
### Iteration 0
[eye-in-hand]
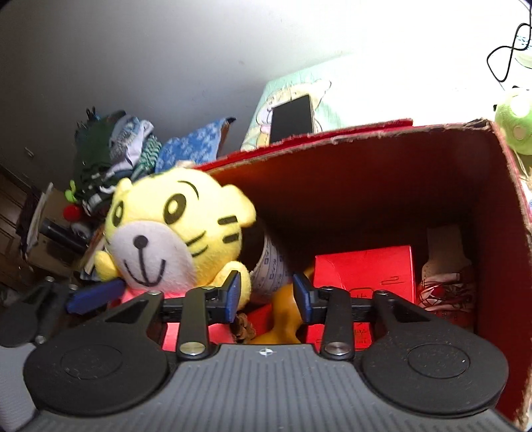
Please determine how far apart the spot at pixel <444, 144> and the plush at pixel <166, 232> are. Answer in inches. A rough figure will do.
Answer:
7
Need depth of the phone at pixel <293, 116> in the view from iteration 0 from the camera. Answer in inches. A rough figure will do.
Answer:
15

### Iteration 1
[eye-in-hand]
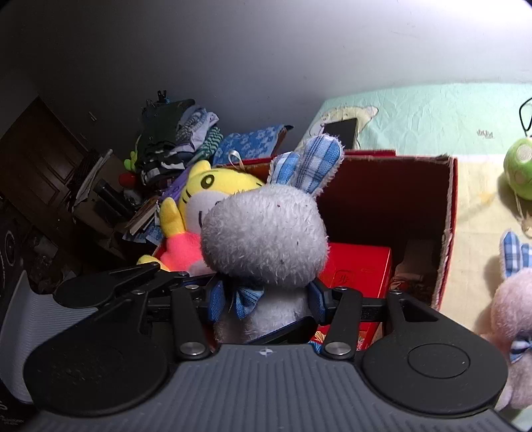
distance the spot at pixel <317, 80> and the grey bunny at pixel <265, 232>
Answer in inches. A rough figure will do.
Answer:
23
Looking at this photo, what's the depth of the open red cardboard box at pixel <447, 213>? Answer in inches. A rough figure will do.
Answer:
5
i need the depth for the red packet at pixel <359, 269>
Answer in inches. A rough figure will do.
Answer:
9
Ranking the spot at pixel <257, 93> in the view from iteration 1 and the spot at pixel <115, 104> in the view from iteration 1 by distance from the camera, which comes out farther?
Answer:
spot at pixel <115, 104> in the view from iteration 1

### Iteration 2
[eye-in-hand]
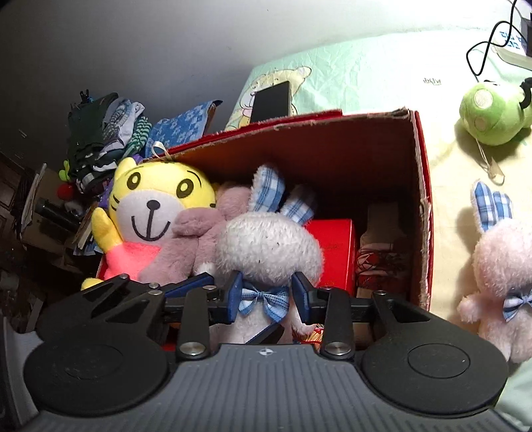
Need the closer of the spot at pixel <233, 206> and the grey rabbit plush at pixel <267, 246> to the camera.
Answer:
grey rabbit plush at pixel <267, 246>
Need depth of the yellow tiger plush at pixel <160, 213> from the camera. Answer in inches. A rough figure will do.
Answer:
8
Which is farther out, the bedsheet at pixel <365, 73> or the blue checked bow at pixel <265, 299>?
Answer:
bedsheet
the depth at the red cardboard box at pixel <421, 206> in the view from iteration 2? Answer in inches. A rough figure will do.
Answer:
4

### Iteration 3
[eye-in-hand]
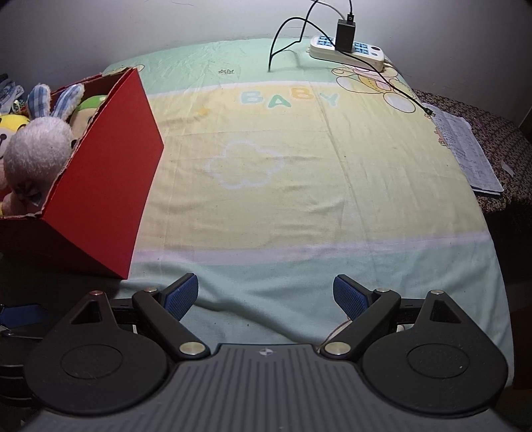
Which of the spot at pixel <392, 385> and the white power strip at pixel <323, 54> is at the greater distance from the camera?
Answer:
white power strip at pixel <323, 54>
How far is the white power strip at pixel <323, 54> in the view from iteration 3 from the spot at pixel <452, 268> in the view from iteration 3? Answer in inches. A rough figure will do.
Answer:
18
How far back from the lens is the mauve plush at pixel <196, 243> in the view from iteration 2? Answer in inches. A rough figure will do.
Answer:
8
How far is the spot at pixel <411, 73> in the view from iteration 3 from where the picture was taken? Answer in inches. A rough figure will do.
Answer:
23
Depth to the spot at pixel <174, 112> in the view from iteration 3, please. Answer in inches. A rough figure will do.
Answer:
14
